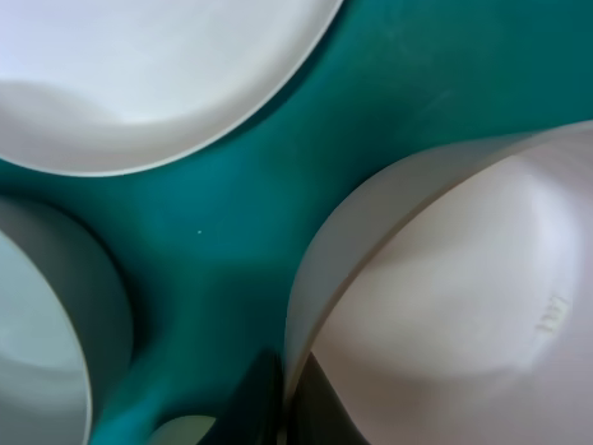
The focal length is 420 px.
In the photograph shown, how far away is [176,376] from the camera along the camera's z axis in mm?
170

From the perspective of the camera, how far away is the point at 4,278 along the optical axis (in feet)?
0.560

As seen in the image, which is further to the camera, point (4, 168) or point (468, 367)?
point (4, 168)

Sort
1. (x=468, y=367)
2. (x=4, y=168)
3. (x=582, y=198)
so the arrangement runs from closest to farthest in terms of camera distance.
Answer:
(x=582, y=198) < (x=468, y=367) < (x=4, y=168)

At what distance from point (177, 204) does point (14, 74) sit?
0.076m

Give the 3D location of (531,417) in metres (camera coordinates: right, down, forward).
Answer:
(0.071, 0.059, 0.127)

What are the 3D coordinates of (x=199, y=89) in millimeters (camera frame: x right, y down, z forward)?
(-33, -45, 137)

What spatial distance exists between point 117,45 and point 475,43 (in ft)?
0.387

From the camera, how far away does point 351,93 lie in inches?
5.37

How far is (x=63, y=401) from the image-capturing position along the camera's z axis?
17.3cm

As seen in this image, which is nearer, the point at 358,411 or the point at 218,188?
the point at 358,411

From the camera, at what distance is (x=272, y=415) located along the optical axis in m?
0.067

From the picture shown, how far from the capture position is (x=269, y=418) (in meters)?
0.065

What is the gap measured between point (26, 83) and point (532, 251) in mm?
181

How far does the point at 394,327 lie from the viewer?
0.136m

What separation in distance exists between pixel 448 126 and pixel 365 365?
8.1cm

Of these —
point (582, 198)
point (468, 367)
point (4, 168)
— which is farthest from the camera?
point (4, 168)

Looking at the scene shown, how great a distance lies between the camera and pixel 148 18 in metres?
0.137

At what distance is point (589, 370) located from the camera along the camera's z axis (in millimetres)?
123

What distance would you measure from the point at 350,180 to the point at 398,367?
0.209 feet

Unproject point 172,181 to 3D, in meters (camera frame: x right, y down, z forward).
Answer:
(-0.046, -0.015, 0.151)

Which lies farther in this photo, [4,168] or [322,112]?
[4,168]

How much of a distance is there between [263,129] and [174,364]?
10.2cm
